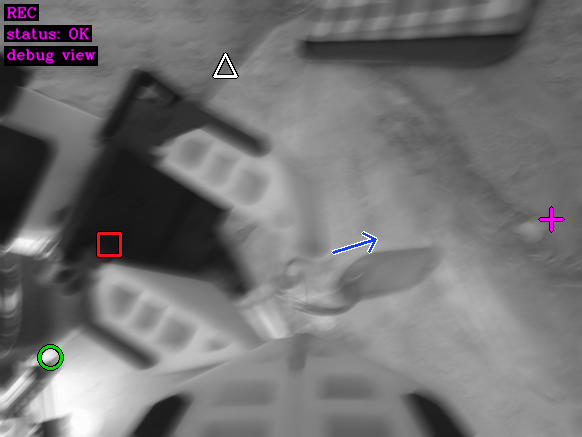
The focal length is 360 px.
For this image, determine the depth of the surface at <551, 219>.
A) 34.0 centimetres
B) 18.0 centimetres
A
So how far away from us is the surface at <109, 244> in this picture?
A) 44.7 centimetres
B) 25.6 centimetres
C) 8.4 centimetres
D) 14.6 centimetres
D
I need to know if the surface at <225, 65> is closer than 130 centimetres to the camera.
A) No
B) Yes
B
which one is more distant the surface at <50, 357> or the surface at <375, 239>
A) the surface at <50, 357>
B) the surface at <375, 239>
A
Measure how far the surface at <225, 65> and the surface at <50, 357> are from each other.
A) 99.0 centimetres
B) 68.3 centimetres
B
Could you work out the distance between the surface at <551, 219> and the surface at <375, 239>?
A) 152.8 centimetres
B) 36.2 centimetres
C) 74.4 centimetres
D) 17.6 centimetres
D
